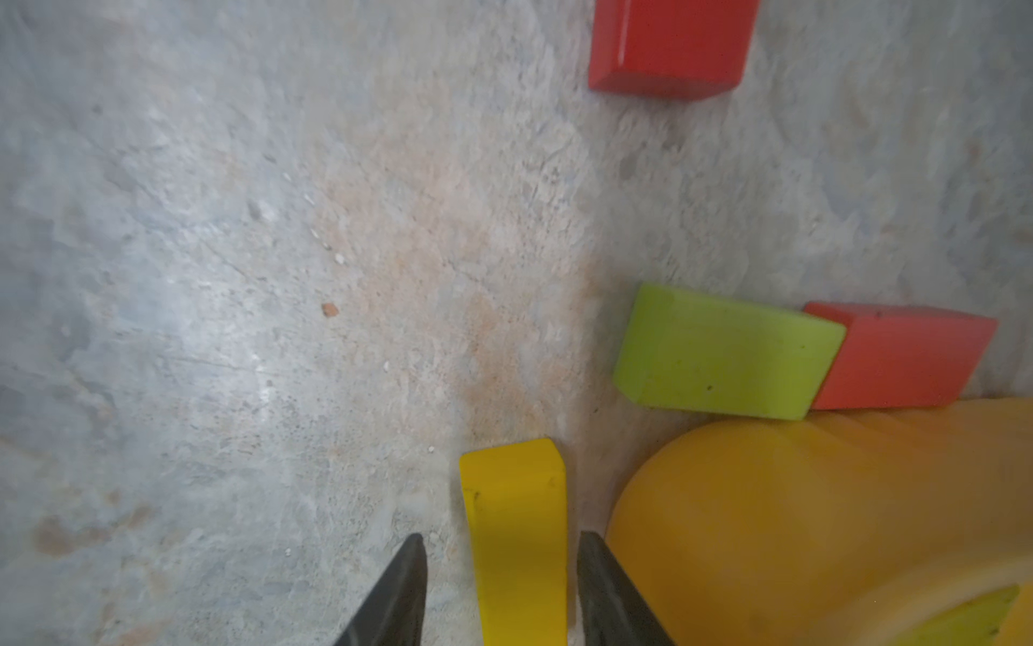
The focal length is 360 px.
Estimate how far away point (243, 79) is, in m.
0.074
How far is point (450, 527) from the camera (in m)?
0.121
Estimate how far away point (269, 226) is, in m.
0.084
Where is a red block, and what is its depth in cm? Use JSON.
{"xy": [909, 355], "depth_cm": 11.5}
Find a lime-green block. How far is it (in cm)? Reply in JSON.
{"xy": [712, 353], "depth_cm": 10.0}
